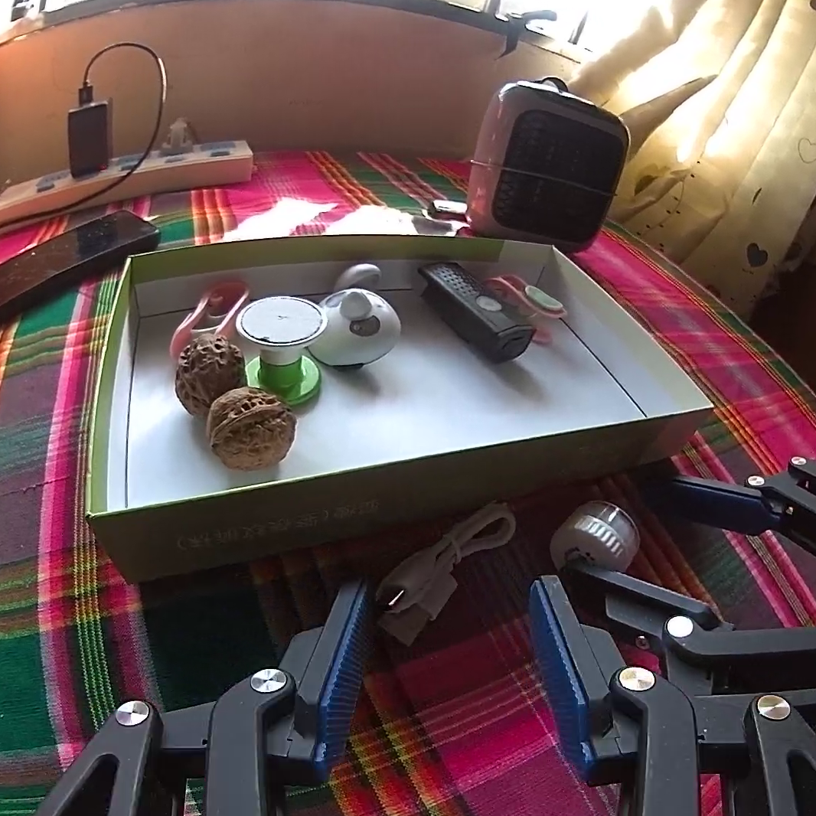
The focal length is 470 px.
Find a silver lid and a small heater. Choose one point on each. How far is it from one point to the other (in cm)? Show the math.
Silver lid: at (594, 534), depth: about 14.1 cm
Small heater: at (545, 163), depth: about 28.3 cm
Offset across the image: about 24.2 cm
Depth offset = 28.3 - 14.1 = 14.2 cm
Straight-line distance = sqrt(offset across the image^2 + depth offset^2) = sqrt(24.2^2 + 14.2^2) = 28.1 cm
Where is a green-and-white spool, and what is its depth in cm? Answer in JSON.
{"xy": [281, 339], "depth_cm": 14.8}
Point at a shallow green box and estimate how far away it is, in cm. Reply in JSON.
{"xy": [373, 495], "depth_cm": 12.8}
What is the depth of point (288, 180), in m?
0.344
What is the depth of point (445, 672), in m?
0.127
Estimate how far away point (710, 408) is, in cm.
18.9
